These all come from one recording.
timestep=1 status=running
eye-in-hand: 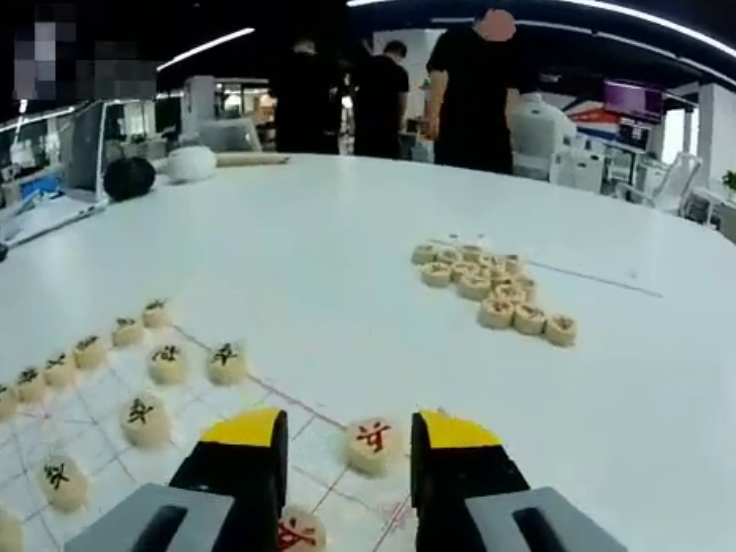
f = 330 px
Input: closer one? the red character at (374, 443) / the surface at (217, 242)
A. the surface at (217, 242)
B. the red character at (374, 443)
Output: B
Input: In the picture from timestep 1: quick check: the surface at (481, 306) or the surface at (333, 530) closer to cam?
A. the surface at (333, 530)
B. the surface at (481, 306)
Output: A
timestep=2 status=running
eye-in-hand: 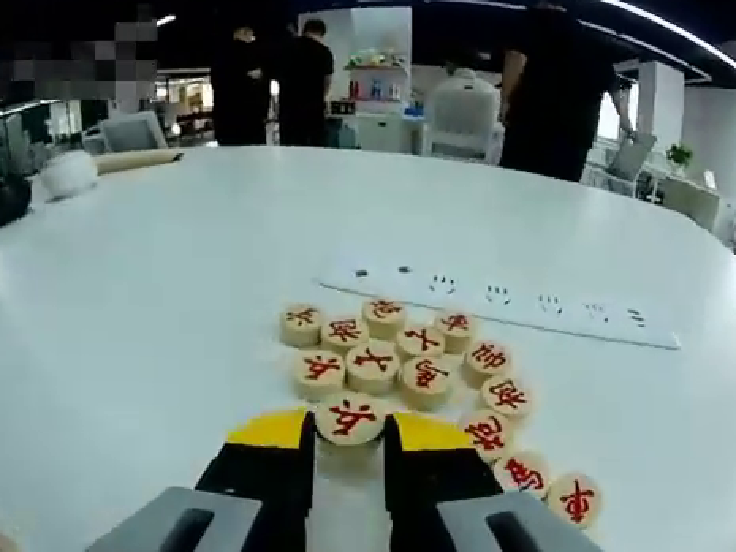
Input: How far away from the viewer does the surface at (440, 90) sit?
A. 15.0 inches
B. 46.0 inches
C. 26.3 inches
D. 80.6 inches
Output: D
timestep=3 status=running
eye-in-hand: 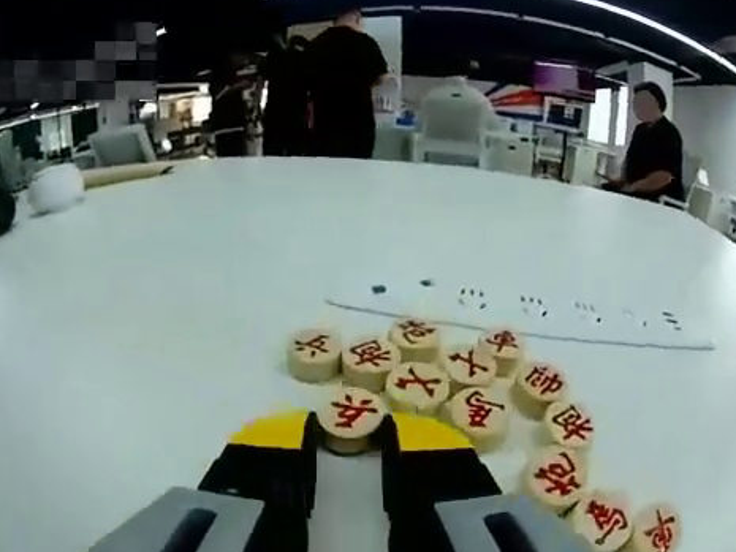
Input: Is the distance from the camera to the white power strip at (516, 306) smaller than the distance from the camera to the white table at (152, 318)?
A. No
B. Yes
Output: A
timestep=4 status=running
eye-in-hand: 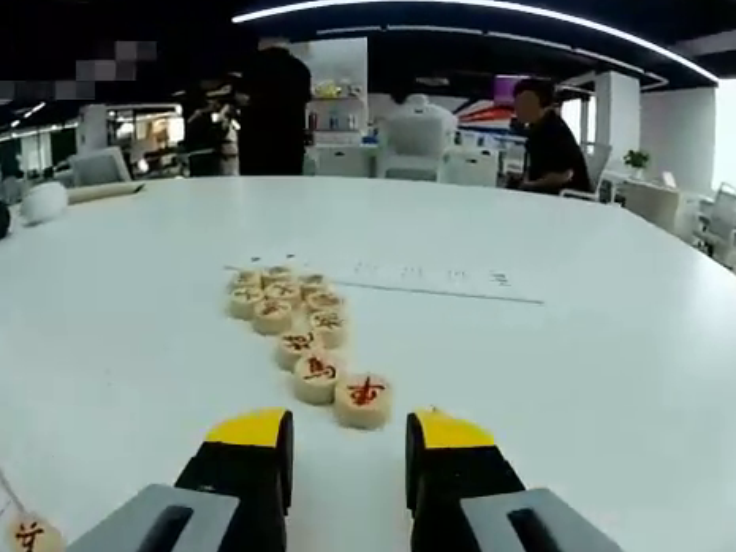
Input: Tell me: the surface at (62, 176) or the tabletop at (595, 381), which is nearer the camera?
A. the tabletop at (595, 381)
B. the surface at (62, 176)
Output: A
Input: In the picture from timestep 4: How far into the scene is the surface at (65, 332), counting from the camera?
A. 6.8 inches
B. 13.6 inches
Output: A
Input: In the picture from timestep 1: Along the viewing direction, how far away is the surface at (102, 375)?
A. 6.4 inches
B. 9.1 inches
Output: A
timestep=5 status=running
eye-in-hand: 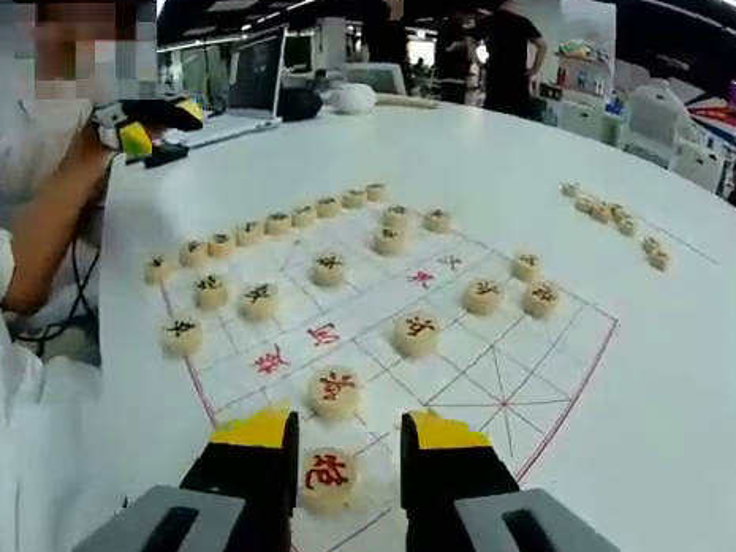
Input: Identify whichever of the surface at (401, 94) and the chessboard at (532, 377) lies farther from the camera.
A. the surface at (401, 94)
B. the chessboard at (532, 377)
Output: A
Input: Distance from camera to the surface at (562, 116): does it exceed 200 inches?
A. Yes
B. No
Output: B
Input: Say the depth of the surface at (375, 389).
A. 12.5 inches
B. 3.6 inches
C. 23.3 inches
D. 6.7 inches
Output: D
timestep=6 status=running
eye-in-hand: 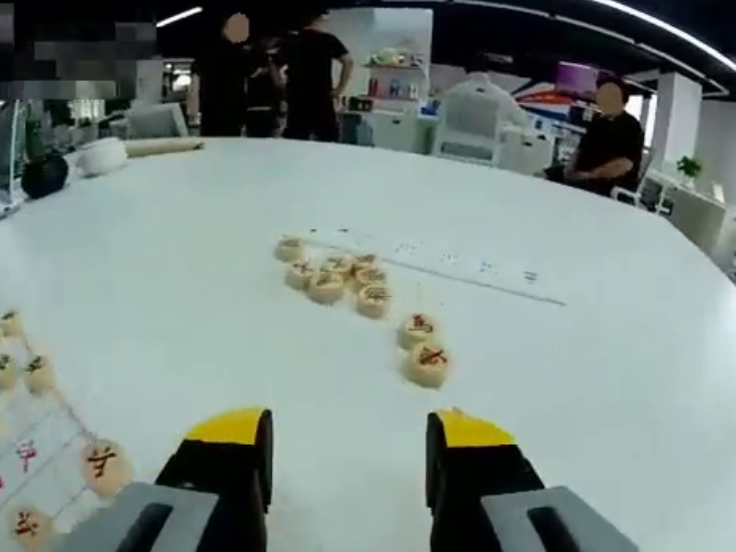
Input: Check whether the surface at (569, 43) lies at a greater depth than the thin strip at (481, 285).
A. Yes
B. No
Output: A
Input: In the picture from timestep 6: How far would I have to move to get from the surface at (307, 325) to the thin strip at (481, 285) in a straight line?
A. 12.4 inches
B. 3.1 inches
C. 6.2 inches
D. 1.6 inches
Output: C
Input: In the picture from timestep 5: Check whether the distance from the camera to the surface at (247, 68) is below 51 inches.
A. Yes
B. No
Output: A
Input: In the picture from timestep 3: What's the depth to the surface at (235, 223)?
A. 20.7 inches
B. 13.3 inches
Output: B
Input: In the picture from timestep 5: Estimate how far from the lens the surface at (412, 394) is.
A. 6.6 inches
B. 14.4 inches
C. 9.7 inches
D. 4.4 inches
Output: A
